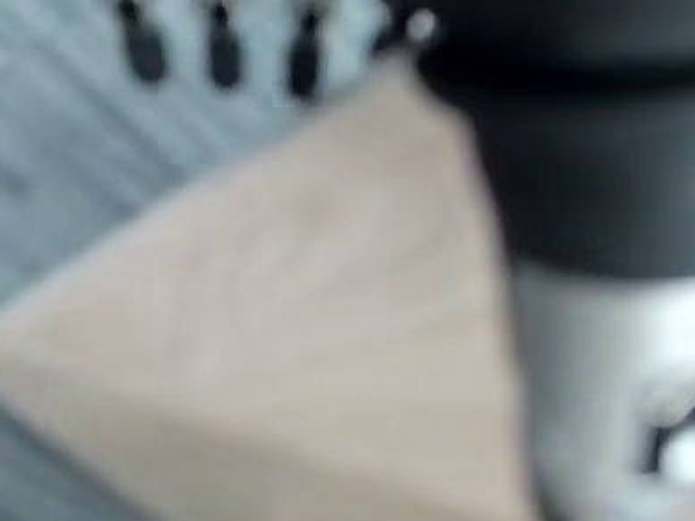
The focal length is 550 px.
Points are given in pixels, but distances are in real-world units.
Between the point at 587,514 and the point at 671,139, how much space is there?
68mm

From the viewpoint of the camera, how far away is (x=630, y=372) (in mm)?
76

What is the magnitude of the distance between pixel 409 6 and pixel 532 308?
4.2cm

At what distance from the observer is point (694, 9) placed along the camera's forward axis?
0.053 meters

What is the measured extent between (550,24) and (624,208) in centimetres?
2.1

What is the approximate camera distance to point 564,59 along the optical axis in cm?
5.8

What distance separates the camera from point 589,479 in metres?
0.093

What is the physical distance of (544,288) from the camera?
7.5 cm

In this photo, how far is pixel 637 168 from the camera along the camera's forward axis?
6.0 centimetres

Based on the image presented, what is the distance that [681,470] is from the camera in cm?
8.8

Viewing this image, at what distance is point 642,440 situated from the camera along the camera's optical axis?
8.2 centimetres

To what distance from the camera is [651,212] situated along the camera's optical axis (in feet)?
0.208

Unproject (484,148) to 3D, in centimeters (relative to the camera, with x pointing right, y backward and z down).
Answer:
(1.6, -6.7, -1.3)

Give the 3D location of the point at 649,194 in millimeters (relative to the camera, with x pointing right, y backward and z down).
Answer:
(31, -62, -7)

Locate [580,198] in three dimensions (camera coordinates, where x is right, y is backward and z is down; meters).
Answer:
(0.025, -0.064, -0.007)
